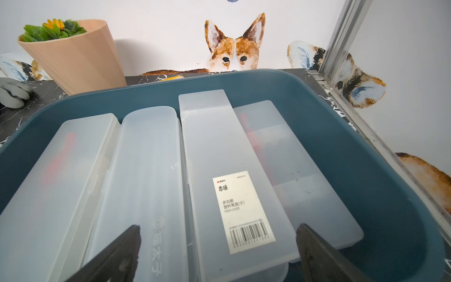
nearest to gripper (the barcode label at [248, 230] | the teal storage box at [398, 253]): the barcode label
